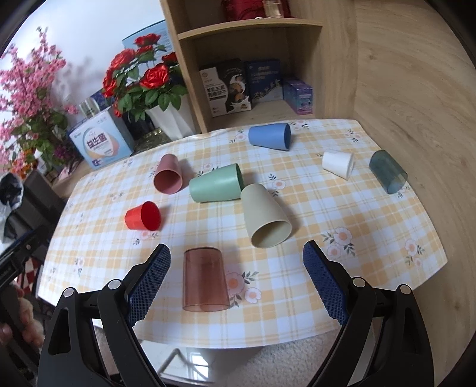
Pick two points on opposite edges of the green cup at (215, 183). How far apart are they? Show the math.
Physical size ~ 6.3 cm
Edge pixels: (212, 171), (220, 201)
Size in pixels = sqrt((220 - 212)**2 + (201 - 171)**2) = 31 px
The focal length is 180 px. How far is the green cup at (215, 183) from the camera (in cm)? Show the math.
Depth = focal length * physical size / size in pixels = 180 * 6.3 / 31 = 36.6 cm
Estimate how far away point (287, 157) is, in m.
0.458
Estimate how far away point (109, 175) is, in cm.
59.4
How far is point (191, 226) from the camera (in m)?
0.372
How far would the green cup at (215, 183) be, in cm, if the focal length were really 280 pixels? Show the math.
Depth = focal length * physical size / size in pixels = 280 * 6.3 / 31 = 56.9 cm
